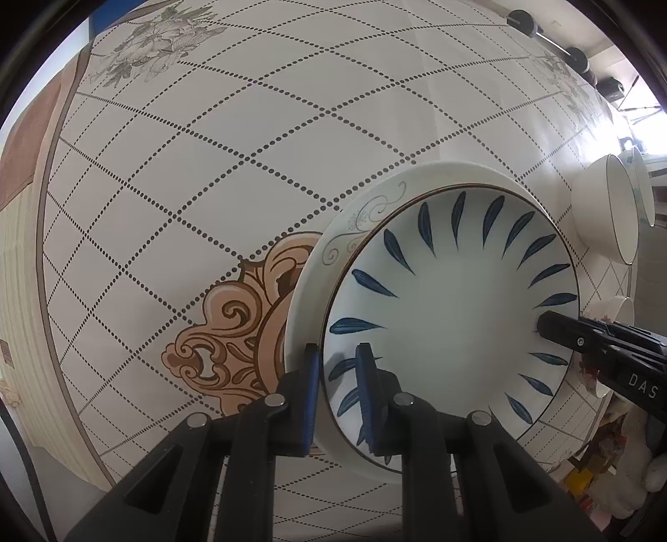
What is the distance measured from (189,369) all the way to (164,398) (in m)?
0.04

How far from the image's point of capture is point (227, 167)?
5.68 inches

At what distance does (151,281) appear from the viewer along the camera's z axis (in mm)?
148

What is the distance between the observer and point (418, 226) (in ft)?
0.40

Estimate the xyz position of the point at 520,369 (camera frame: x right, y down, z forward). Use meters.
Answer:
(0.135, 0.062, 0.142)

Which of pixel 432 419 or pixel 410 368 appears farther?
pixel 410 368

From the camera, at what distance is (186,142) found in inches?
5.45

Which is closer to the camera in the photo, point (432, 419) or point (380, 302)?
point (432, 419)

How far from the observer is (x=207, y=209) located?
14.6cm

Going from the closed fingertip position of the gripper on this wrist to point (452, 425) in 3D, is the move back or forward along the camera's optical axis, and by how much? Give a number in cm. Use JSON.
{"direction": "back", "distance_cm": 6.4}

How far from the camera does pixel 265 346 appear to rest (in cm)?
15.9

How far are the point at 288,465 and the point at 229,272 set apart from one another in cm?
16.4

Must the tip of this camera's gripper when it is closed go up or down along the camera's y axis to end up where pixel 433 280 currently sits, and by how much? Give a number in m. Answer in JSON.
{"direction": "up", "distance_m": 0.037}

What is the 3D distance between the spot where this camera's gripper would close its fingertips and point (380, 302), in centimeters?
3.5

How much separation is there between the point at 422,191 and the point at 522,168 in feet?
0.45

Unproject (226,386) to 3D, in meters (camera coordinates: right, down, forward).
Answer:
(-0.078, 0.074, 0.160)

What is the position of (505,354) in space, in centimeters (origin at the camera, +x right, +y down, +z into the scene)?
(12.0, 5.0, 14.6)

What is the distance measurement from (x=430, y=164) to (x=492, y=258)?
69 mm

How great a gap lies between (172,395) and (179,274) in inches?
3.85

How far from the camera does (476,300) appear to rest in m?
0.14

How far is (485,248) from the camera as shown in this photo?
134 mm

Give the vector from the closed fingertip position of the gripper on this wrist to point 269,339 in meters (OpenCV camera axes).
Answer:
(-0.042, 0.001, 0.029)

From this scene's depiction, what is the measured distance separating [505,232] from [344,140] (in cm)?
11.7

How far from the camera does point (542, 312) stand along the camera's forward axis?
0.445ft

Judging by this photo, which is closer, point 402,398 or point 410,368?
point 402,398
